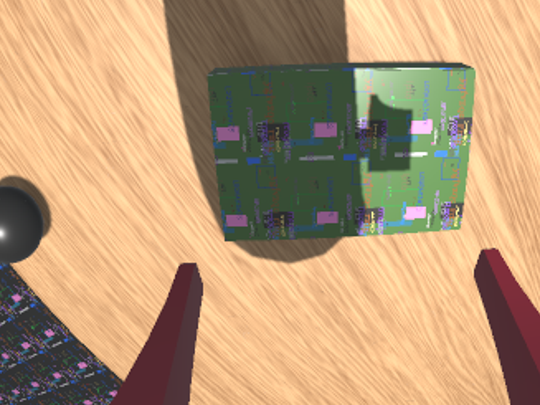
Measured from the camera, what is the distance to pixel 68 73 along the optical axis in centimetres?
30.9

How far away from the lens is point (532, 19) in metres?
0.27

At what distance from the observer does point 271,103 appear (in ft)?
0.93

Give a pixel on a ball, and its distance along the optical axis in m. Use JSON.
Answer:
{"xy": [7, 223], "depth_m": 0.308}

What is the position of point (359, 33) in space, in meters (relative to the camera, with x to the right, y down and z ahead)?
(0.062, -0.118, 0.286)

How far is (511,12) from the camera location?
26.9 centimetres

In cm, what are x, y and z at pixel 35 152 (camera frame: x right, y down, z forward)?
(-20.4, -3.8, 34.1)

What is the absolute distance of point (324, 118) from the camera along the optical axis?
11.22 inches

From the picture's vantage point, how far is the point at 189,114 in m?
0.32

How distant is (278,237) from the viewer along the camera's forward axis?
32.7 cm

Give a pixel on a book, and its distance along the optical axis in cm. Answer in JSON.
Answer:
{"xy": [341, 147], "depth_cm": 29.4}

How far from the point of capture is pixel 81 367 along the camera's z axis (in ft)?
4.51
